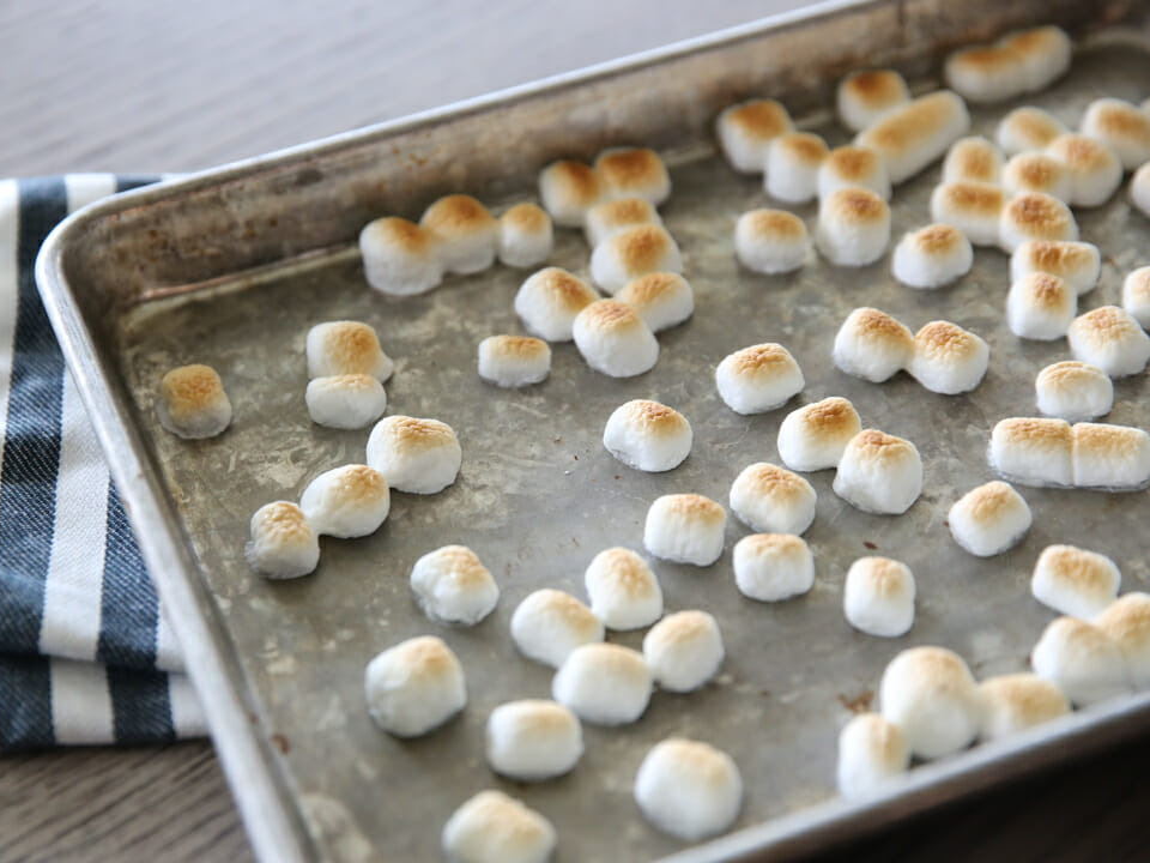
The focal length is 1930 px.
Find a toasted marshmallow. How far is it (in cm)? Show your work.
Location: (932, 700)
Edge pixels: (906, 650), (956, 749)
Span in the image = sqrt((956 - 906)^2 + (749 - 650)^2) = 111 px
Physical span: about 1.7 cm
Distance = focal length * physical span / span in the image = 1930 * 1.7 / 111 = 29.6 cm
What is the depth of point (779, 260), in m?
0.378
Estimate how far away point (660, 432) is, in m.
0.336
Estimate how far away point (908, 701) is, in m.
0.294
